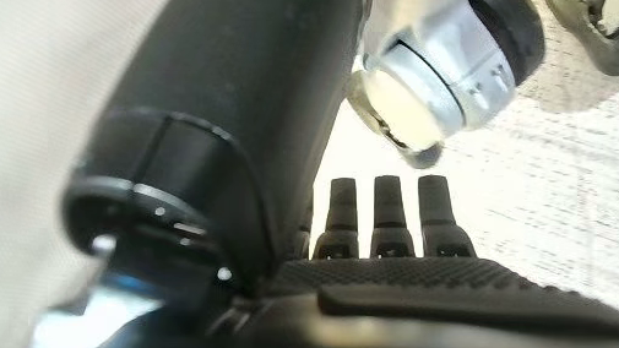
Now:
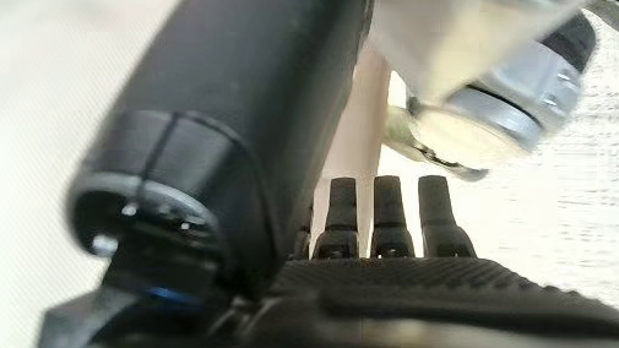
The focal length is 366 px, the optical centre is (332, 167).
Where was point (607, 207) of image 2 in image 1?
[529, 228]
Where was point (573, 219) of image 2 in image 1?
[495, 230]
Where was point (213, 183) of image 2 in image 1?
on the gripper
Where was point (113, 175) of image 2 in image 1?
on the gripper
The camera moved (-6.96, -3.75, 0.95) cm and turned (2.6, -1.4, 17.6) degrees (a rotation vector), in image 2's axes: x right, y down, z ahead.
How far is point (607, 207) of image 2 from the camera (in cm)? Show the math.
In image 1: (529, 228)
Lens distortion: small
Corrected for the turn = (529, 228) rotated by (-2.6, 1.4, -17.6) degrees = (554, 181)
Disparity in x = 554 - 607 = -53 px
Pixels from centre = 554 - 332 = 222 px
Depth = (focal length · move right - pixels from centre · move ahead) / disparity = (366 · (-6.96) - 222 · 0.95) / (-53) = (-2547.36 - 210.9) / (-53) = -2758.26 / (-53) = 52.0 cm
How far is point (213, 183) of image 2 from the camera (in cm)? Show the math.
In image 1: it moves with the camera, so can't triangulate
Depth ≈ 5.1 cm
